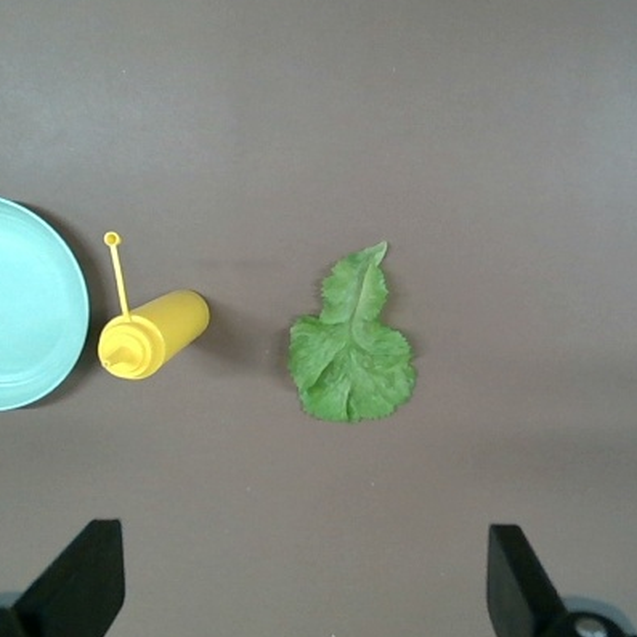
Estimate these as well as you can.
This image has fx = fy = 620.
Based on the image, should the gripper go right or left to steer clear of the yellow squeeze bottle?
A) left
B) right
B)
which way does the leaf need to move to get to the yellow squeeze bottle? left or right?
A) left
B) right
A)
